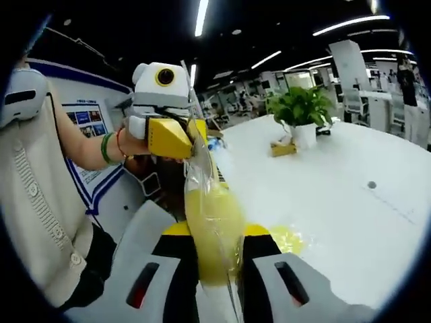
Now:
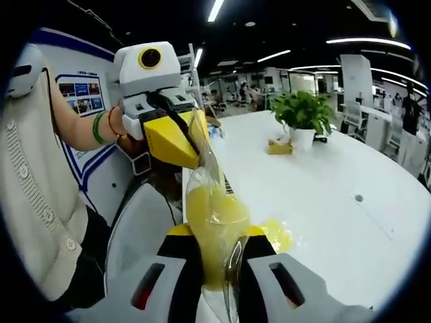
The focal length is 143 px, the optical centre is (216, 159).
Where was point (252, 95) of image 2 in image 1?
[252, 102]
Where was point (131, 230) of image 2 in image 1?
[135, 246]
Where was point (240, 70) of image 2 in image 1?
[237, 79]
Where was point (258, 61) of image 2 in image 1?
[252, 68]
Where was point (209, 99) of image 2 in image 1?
[211, 113]
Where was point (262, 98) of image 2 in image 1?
[263, 104]
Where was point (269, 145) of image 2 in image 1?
[272, 148]
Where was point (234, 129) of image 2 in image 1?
[237, 138]
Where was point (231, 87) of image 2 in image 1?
[231, 97]
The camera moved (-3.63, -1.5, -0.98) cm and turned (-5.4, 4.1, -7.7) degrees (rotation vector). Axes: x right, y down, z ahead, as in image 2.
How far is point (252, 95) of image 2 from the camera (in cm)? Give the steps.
Same point in image 1: (252, 102)
Lens distortion: too large to triangulate
Estimated depth ≈ 496.9 cm
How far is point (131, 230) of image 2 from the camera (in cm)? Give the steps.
Same point in image 1: (135, 246)
Lens distortion: too large to triangulate
Estimated depth ≈ 27.3 cm
